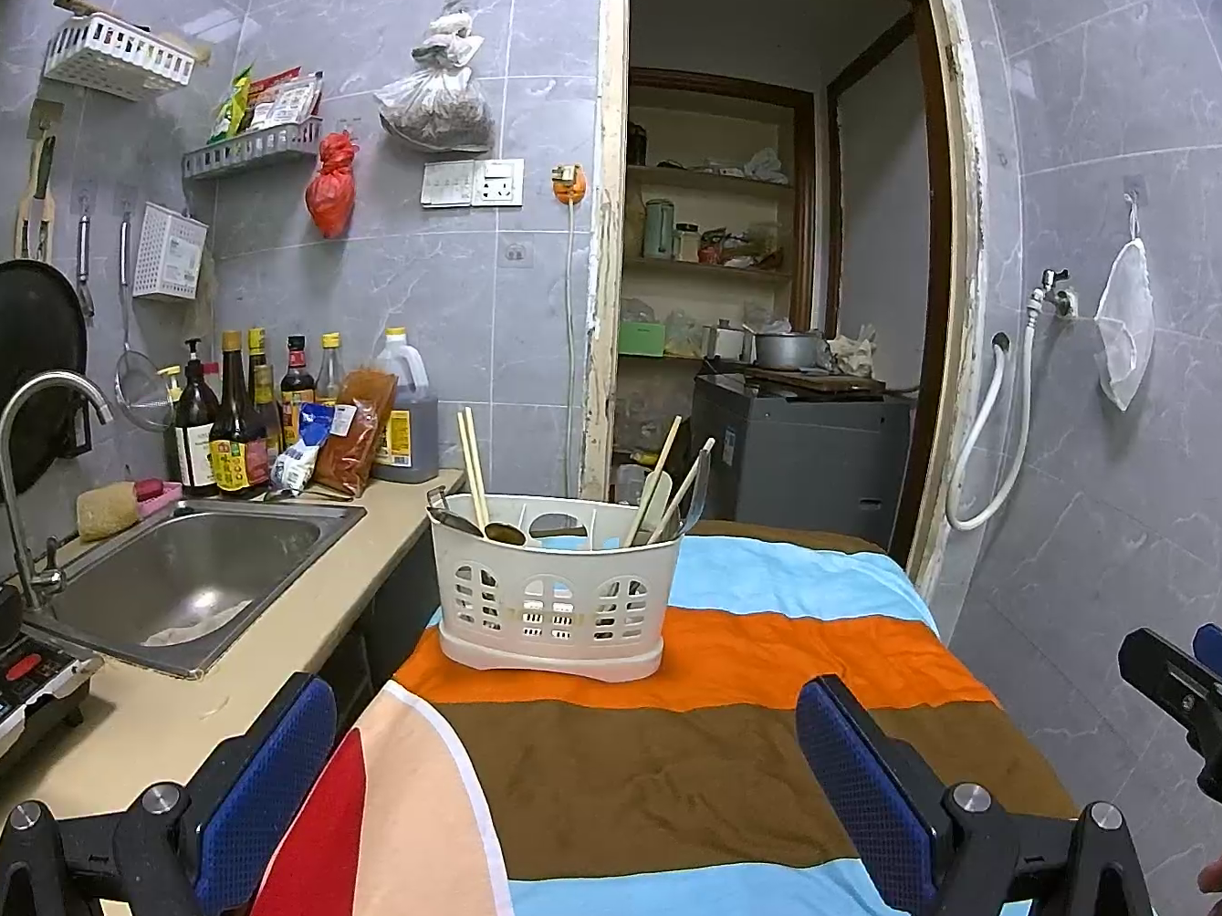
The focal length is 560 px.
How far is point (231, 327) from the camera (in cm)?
91.4
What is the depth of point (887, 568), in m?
0.63
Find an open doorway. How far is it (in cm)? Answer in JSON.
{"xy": [767, 250], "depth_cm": 200.0}
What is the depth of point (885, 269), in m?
1.41
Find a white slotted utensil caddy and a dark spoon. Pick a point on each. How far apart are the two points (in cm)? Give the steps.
White slotted utensil caddy: pixel (558, 592), depth ≈ 40.9 cm
Dark spoon: pixel (505, 533), depth ≈ 41.2 cm
Gap across the image ≈ 5.8 cm
Depth gap = 41.2 - 40.9 = 0.3 cm
Distance = √(gap across the image² + depth gap²) = √(5.8² + 0.3²) = 5.8 cm
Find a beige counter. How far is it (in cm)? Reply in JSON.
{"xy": [120, 743], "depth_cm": 29.4}
